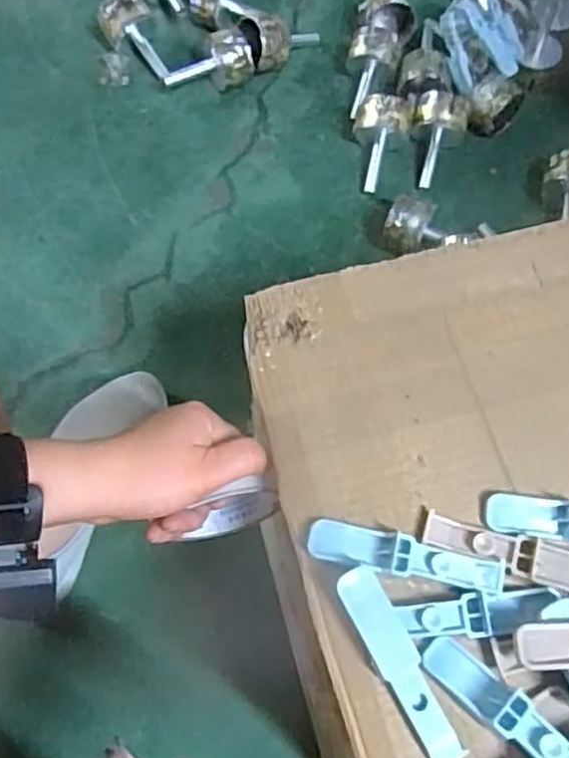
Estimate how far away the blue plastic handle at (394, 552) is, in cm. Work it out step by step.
Edge pixels: (305, 536), (505, 576)
True size ~ 10.5 cm
Size in pixels = sqrt((505 - 305)**2 + (576 - 536)**2) = 204 px
Focal length ~ 740 px
Distance from the camera = focal length * true size / size in pixels = 740 * 10.5 / 204 = 38.1 cm
